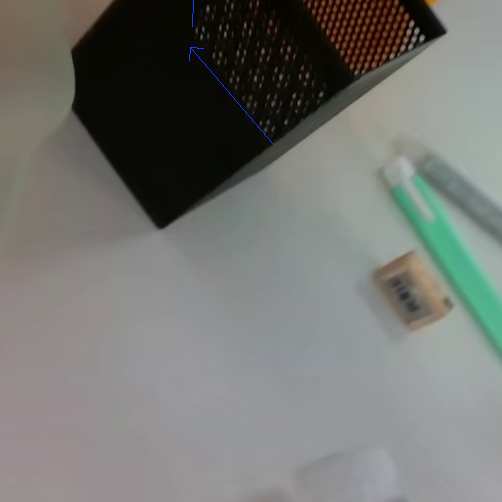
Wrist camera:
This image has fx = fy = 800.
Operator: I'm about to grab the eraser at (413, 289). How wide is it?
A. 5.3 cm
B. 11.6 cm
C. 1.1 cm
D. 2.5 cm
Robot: D
